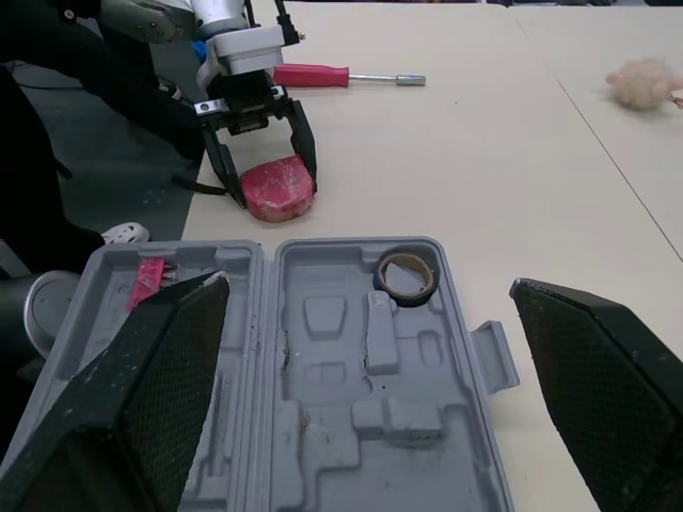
Q: Compute the depth of pixel (474,371) in camera coordinates. In centimetres, please.
A: about 24.1cm
Q: Need the closer of pixel (61,353) and pixel (437,96) to the camera.
A: pixel (61,353)
Q: Range to pixel (235,201) (centimetres)?
A: about 35.1cm
Q: How much distance lies between pixel (444,330) and pixel (244,486), point to point (centimetres)?
A: about 14.7cm
Q: How far into the scene is pixel (244,486), counting from the camera (centimetres)?
A: about 20.4cm
Q: Quick one: depth of pixel (444,330) (centimetres)?
A: about 26.9cm
Q: What is the direct line distance between pixel (474,371) and pixel (437,96) (centimetres)?
A: about 33.4cm
Q: What's the camera's distance to pixel (74,308) (centimetres)?
A: about 26.4cm
